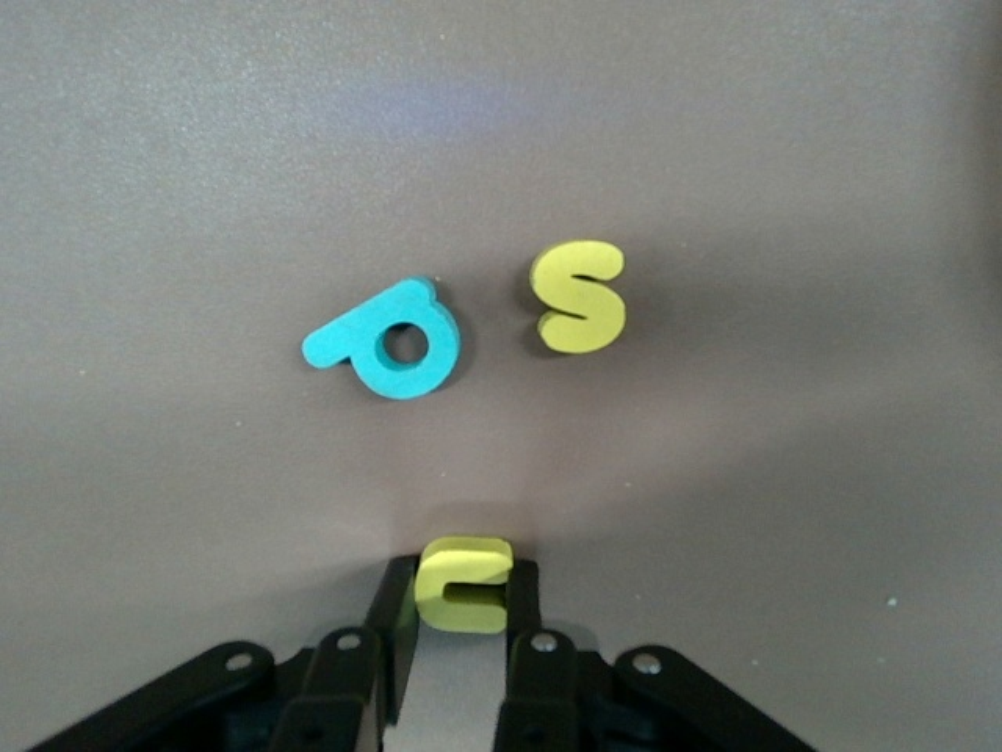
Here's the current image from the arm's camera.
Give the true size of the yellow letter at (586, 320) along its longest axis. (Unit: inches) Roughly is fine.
1
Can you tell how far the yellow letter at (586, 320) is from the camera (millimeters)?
134
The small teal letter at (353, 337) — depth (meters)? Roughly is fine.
0.13
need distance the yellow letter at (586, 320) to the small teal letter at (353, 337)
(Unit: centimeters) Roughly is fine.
5
